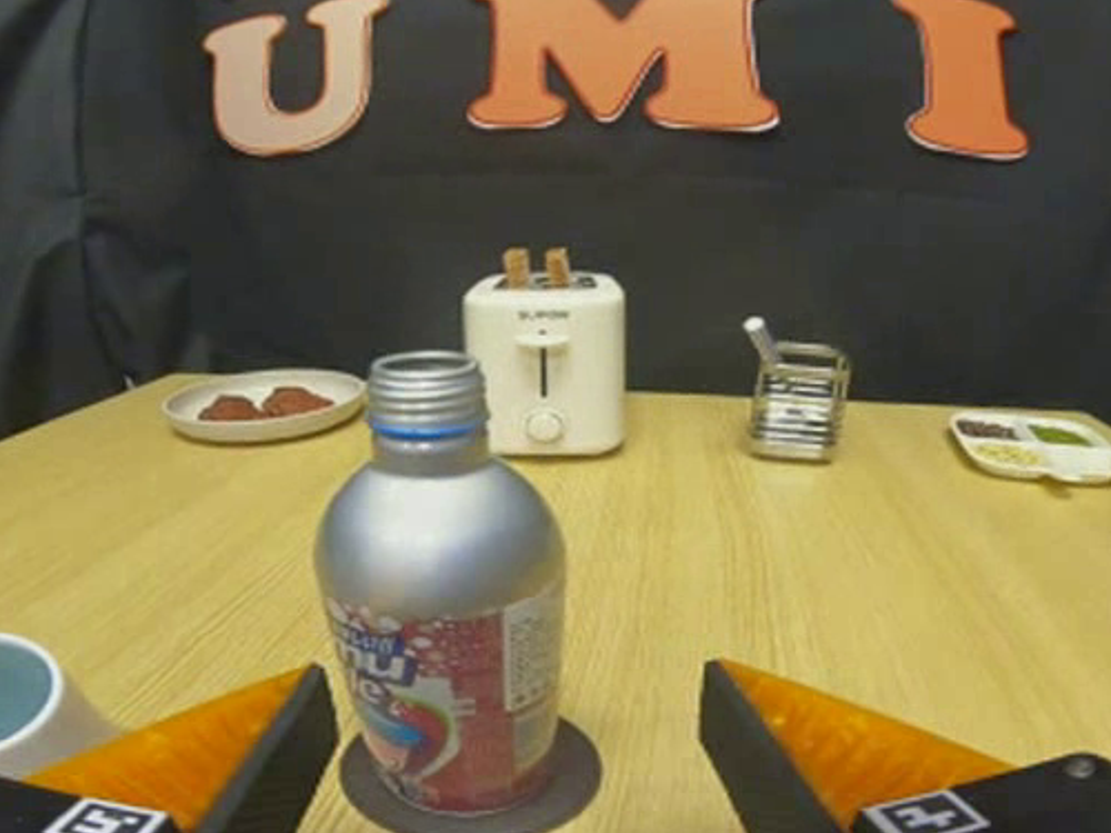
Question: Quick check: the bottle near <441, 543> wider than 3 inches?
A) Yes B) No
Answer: B)

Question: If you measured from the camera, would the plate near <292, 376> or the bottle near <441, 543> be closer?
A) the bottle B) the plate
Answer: A)

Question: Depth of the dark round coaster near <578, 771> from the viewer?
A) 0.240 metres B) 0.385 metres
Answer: A)

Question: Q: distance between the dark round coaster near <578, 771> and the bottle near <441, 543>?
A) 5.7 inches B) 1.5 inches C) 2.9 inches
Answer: A)

